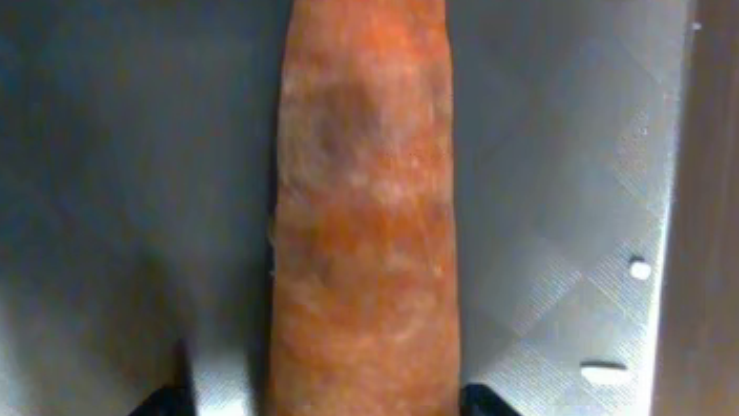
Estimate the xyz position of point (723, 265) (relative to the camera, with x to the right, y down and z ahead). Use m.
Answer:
(0.049, 0.008, 0.099)

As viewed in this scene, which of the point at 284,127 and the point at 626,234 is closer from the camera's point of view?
the point at 284,127

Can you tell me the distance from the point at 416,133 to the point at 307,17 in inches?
0.64

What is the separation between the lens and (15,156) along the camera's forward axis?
0.263 feet

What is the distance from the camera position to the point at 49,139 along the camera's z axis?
0.080 m

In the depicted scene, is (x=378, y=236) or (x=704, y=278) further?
(x=704, y=278)

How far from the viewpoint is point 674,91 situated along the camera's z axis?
0.091 meters

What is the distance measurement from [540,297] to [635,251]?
14mm

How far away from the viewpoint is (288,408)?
0.076 meters

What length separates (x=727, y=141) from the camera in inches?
3.69

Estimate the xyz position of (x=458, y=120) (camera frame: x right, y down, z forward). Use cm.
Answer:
(1.1, -1.1, 8.8)

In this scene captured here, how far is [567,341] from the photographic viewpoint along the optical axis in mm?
101

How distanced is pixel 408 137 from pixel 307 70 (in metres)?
0.012

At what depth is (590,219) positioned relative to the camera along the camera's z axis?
0.313 ft

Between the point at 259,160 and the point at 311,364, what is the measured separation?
0.088 feet

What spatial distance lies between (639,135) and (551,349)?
3.3cm

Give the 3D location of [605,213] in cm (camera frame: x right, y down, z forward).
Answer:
(3.2, 0.1, 9.5)

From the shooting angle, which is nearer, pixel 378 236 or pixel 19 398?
pixel 378 236

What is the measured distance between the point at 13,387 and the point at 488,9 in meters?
0.080

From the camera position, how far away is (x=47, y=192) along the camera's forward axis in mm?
82

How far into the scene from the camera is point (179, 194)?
0.278 ft
